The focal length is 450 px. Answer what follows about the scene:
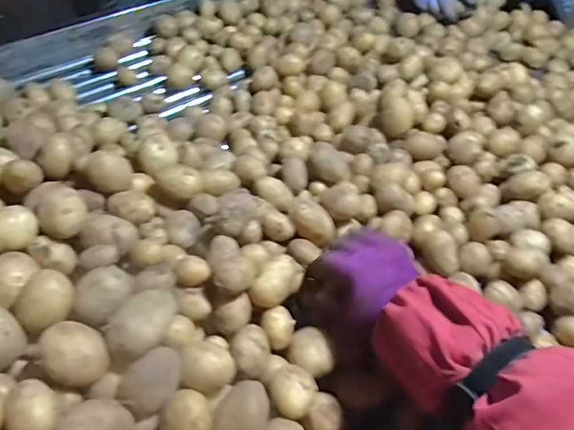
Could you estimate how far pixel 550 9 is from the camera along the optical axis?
101.8 centimetres

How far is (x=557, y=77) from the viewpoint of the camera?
0.869 metres

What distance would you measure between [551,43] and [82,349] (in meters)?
1.039

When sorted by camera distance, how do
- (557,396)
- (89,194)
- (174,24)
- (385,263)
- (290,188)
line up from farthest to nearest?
(174,24)
(290,188)
(89,194)
(385,263)
(557,396)

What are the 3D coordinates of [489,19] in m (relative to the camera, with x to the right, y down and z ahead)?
(0.459, -0.442, 1.028)

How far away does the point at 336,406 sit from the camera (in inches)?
17.98

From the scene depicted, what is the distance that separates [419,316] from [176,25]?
0.745m

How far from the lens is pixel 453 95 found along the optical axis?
0.740m

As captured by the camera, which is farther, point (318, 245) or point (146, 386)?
point (318, 245)

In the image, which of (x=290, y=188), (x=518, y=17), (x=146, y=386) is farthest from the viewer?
(x=518, y=17)

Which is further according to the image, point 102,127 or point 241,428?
point 102,127

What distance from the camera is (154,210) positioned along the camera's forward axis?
21.97 inches

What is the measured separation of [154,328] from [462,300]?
0.272 meters

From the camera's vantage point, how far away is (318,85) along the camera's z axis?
0.785 m

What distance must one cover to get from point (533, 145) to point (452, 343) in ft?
1.513

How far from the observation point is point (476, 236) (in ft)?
1.965

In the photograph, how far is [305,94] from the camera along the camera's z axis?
2.523ft

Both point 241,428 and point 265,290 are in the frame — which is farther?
point 265,290

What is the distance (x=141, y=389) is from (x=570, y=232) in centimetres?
53.9

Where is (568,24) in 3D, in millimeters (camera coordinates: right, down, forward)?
(634, -430, 1025)

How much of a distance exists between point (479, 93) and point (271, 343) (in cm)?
55.5

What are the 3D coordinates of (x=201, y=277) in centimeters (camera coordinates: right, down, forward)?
(-9.3, 6.8, 49.5)

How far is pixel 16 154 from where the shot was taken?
1.874ft
